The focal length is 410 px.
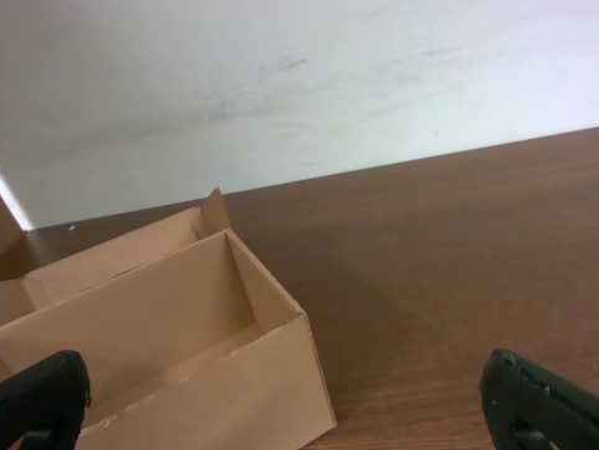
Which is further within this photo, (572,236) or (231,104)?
(231,104)

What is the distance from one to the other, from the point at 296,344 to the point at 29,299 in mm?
310

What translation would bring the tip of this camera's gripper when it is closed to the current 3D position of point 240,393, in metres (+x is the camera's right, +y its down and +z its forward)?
(-0.028, 0.055, 0.118)

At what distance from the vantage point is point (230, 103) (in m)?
0.587

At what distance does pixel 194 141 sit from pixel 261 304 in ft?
1.263

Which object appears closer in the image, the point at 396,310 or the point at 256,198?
the point at 396,310

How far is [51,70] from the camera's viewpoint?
22.79 inches

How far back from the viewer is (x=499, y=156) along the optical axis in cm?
55.6

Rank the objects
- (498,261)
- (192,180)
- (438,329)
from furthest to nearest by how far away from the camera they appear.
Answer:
(192,180)
(498,261)
(438,329)

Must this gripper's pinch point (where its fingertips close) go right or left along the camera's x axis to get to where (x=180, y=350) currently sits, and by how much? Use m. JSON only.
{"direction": "left", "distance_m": 0.099}

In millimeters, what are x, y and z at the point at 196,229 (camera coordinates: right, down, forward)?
(-114, 5, 447)

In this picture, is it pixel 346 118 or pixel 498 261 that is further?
pixel 346 118

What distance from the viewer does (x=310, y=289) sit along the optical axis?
0.399 meters

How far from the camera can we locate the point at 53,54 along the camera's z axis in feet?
1.859

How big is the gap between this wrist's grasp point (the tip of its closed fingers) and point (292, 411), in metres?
0.161

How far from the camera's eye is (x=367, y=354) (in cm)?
31.4

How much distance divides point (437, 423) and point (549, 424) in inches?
8.16

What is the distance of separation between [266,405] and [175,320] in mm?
138

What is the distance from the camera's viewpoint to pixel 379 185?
1.843 feet

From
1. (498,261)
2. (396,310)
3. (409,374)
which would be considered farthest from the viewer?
(498,261)

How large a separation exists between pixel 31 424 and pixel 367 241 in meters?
0.395

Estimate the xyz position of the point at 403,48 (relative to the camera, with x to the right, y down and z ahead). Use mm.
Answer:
(137, -233, 537)

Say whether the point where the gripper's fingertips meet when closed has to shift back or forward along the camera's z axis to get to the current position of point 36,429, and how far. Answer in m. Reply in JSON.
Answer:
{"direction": "back", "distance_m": 0.018}

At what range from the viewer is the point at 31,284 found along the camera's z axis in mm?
392

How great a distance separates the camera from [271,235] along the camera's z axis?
507 mm

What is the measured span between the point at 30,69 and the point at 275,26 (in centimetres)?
36.6

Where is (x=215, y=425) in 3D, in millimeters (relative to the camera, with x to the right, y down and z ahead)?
(-45, 107, 213)
